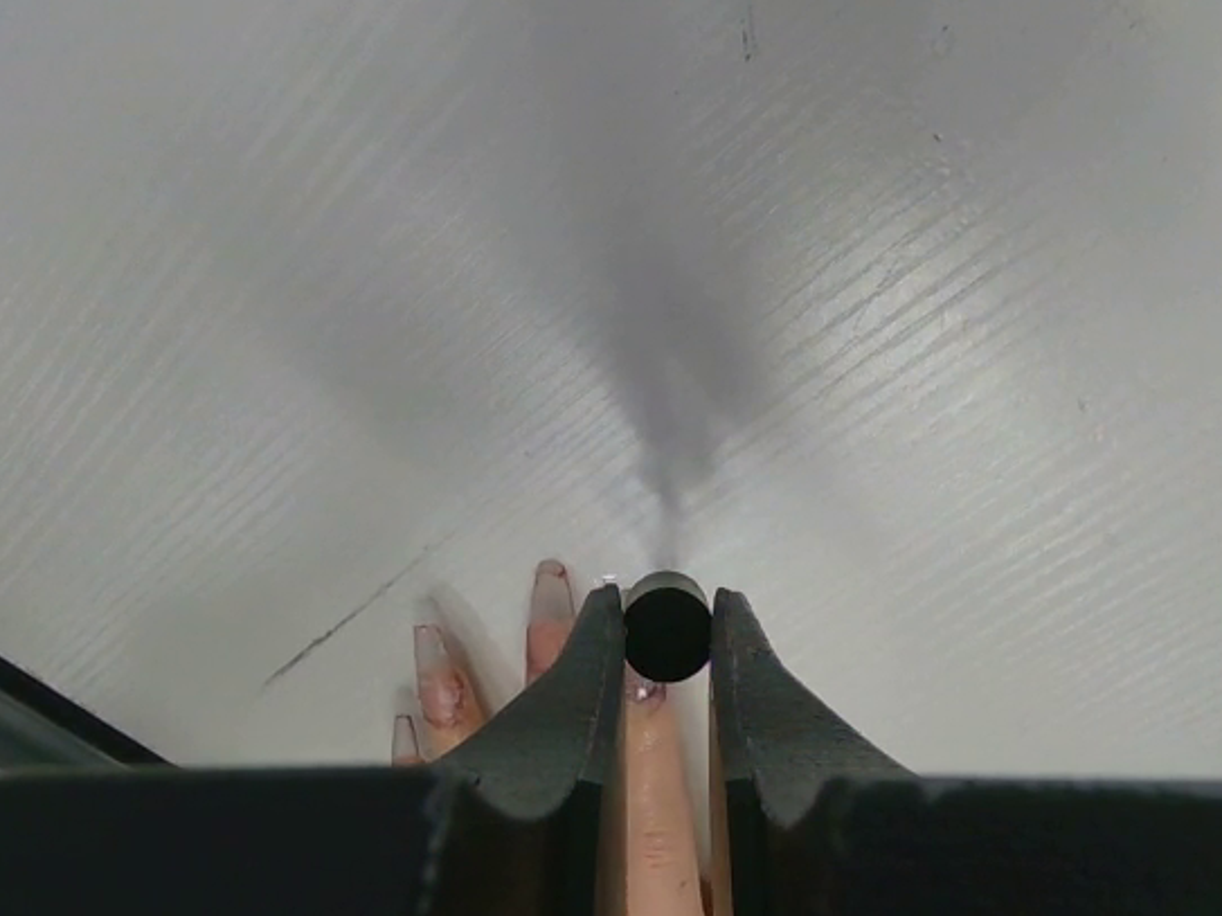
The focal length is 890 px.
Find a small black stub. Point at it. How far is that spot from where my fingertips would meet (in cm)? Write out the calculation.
Where the fingertips would meet: pixel (674, 608), depth ≈ 14.9 cm
Small black stub: pixel (667, 622), depth ≈ 14.3 cm
Ahead = object depth - fingertip depth = 14.3 - 14.9 = -0.6 cm
Right of the fingertips ≈ -0.1 cm
Down from the fingertips ≈ 0.1 cm
Straight-line distance = sqrt(ahead^2 + right^2 + down^2) = sqrt((-0.6)^2 + (-0.1)^2 + 0.1^2) = 0.6 cm
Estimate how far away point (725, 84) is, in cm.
13.8
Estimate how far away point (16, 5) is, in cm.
13.5
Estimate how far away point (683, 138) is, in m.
0.14
